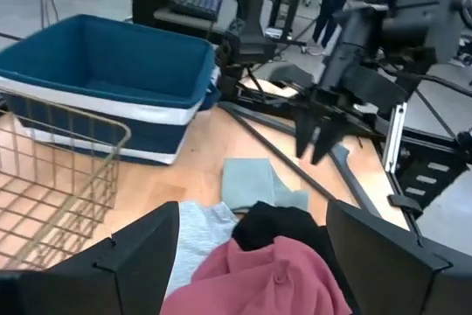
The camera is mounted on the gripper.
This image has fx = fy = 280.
which way does the maroon cloth near 274,280 move in the image to get to the black cloth near 268,222, up or down?
A) up B) down

A) up

Along the image's horizontal axis, which side of the jaws does the black cloth near 268,222 fall on?
A) left B) right

B) right

Could you work out how the grey cloth near 253,185 must move to reach the maroon cloth near 274,280, in terms of the camera's left/right, up/down and forward/back?
A) right by 0.1 centimeters, down by 7.2 centimeters and back by 18.6 centimeters B) right by 0.1 centimeters, up by 7.2 centimeters and back by 18.6 centimeters

A) right by 0.1 centimeters, down by 7.2 centimeters and back by 18.6 centimeters

